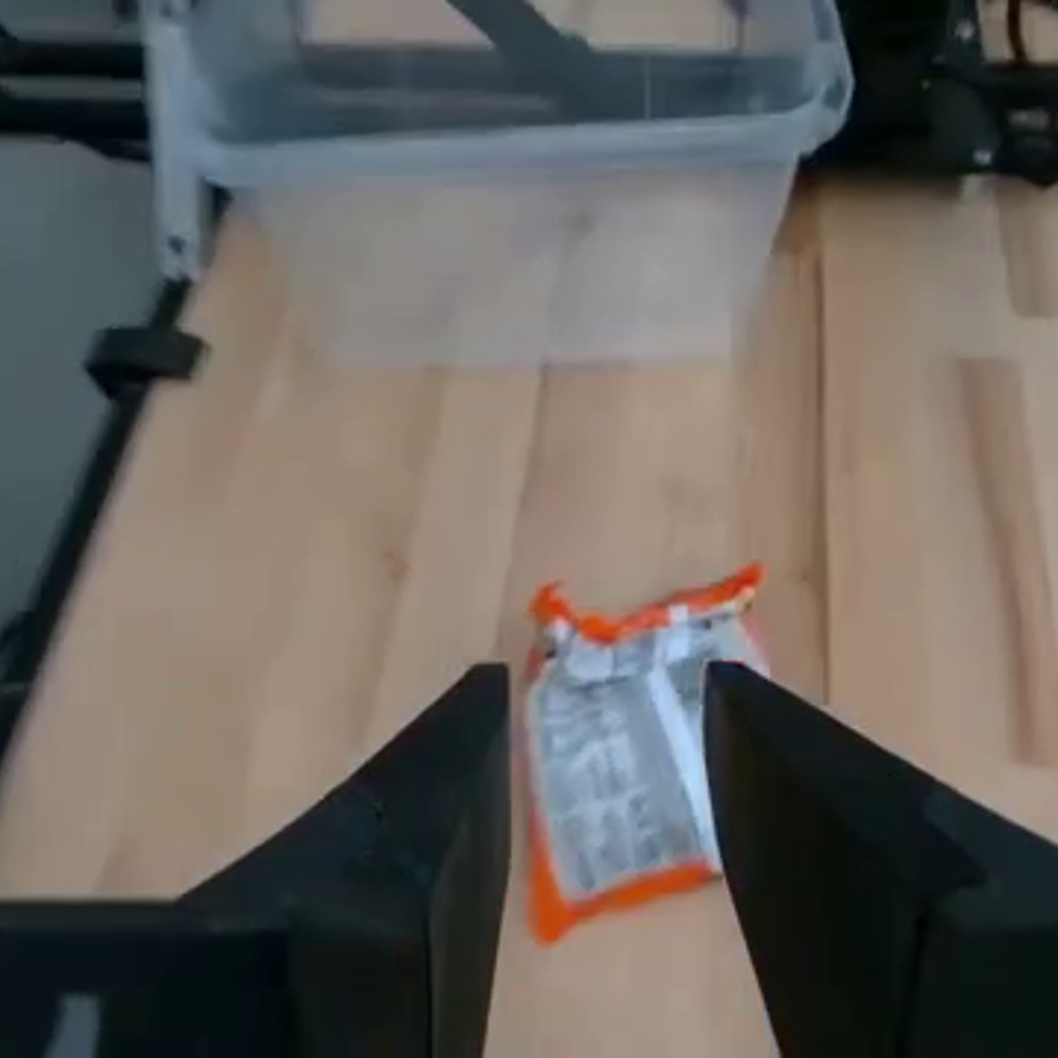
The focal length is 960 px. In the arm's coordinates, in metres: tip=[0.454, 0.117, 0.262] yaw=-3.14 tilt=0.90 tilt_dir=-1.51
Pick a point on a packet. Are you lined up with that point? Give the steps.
Packet: at (627, 774)
Where the gripper would land if it went straight down: (610, 975)
Gap right in the image ~ 0.008 m
Gap up in the image ~ 0.064 m
Image right, in the arm's axes = (cos(yaw), sin(yaw)) = (cos(-3.14), sin(-3.14)) = (-1.000, -0.002)
Image up, in the arm's axes = (-sin(yaw), cos(yaw)) = (0.002, -1.000)
Move = gap right * image right + gap up * image up = 0.008 * (-1.000, -0.002) + 0.064 * (0.002, -1.000) = (-0.008, -0.064) m
New position = tip + move = (0.454, 0.117) + (-0.008, -0.064) = (0.446, 0.053) m
Distance to move = sqrt((-0.008)**2 + (-0.064)**2) = 0.064 m
Lined up (within 0.02 m)? 0.064 >= 0.02, so no
